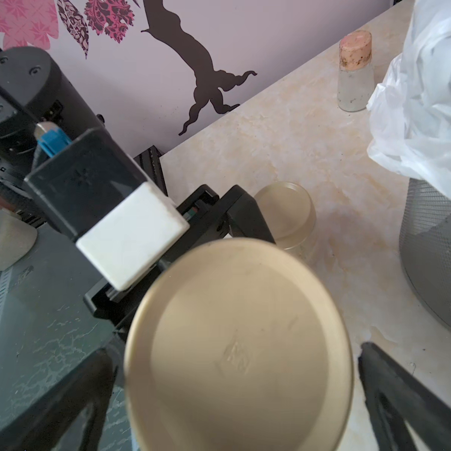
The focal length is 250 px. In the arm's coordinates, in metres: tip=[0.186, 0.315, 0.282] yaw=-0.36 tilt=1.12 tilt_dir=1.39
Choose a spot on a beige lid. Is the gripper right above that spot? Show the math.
Beige lid: at (238, 360)
Spot straight below the gripper: (237, 361)
Offset right in the picture ≈ 0.002 m
Offset up in the picture ≈ 0.000 m
Picture right, in the arm's axes = (cos(yaw), sin(yaw)) = (cos(-0.36), sin(-0.36)) = (0.936, -0.352)
Picture up, in the arm's axes = (-sin(yaw), cos(yaw)) = (0.352, 0.936)
Move = offset right × picture right + offset up × picture up = 0.002 × (0.936, -0.352) + 0.000 × (0.352, 0.936) = (0.002, -0.001) m
Goal = tip + move = (0.186, 0.315) + (0.002, -0.001) = (0.188, 0.314) m
Distance to move = √(0.002² + (-0.001)²) = 0.002 m
Lined up (within 0.02 m)? 0.002 < 0.02, so yes
